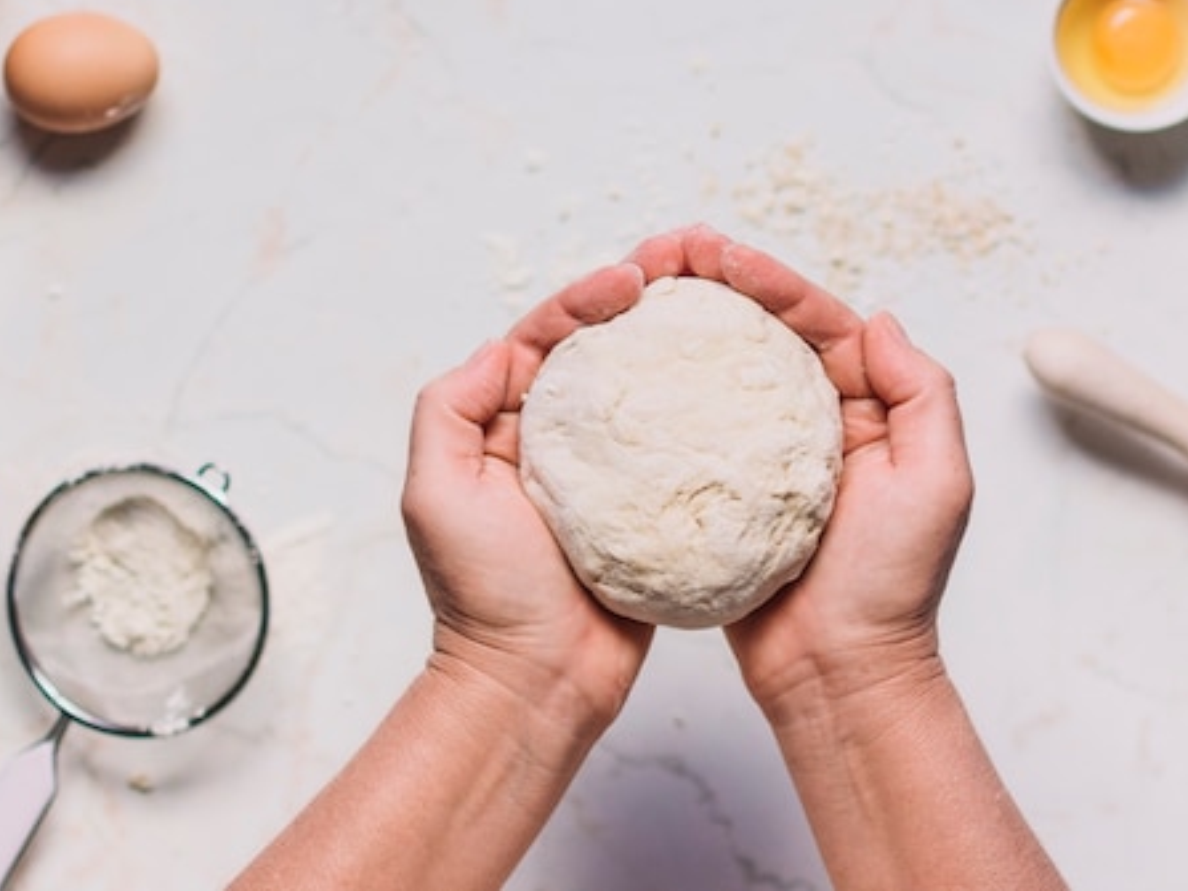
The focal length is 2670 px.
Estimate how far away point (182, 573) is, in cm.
104.4
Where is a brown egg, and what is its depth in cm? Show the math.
Location: (81, 73)
Endpoints: (6, 81), (155, 65)
Apparent span = sqrt((155 - 6)^2 + (81 - 65)^2) = 150 px
Physical span: about 5.8 cm
Distance from the camera = focal length * physical span / apparent span = 2670 * 5.8 / 150 = 103.2 cm
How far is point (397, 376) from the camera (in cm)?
106.2
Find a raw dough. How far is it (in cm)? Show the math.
Location: (684, 453)
Endpoints: (681, 280), (687, 626)
Apparent span = sqrt((687 - 681)^2 + (626 - 280)^2) = 346 px
Physical span: about 11.8 cm
Distance from the camera = focal length * physical span / apparent span = 2670 * 11.8 / 346 = 91.1 cm
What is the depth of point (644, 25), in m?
1.072
